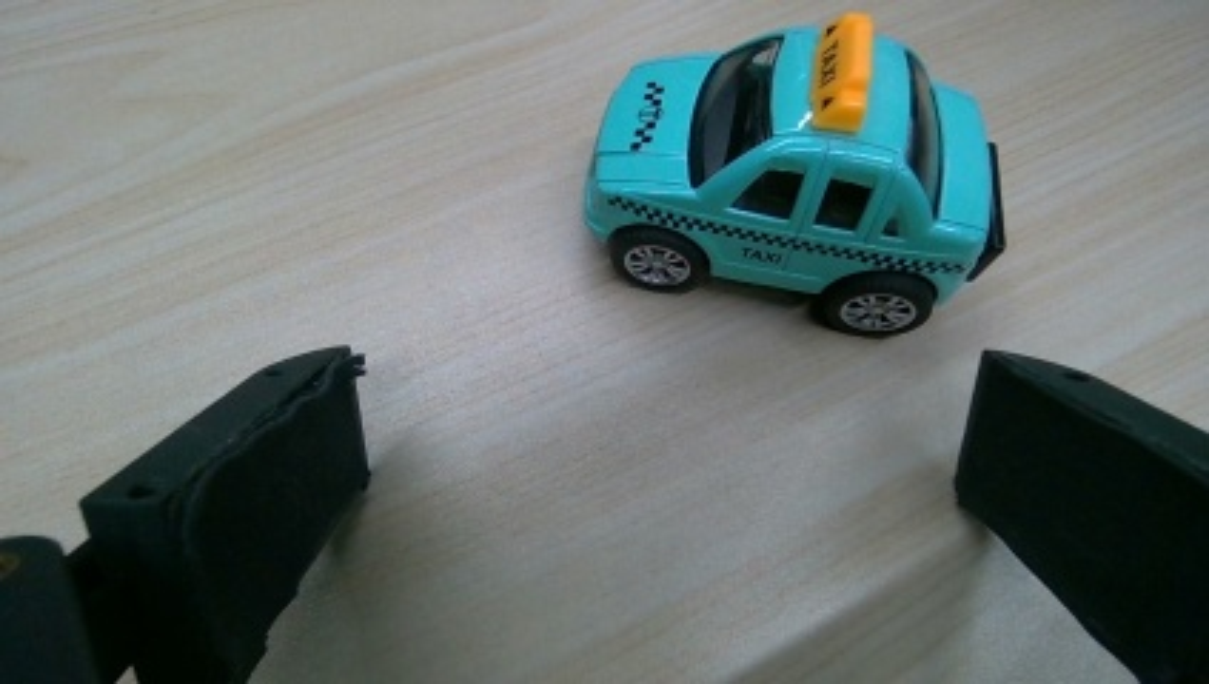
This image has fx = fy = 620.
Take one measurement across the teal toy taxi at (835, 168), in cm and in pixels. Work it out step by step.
Physical span ≈ 6.4 cm
Opposite edges: (606, 118), (998, 205)
Span in pixels = √((998 − 606)² + (205 − 118)²) = 402 px
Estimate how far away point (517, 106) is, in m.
0.13
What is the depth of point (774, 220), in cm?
9.4
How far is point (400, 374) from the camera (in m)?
0.11
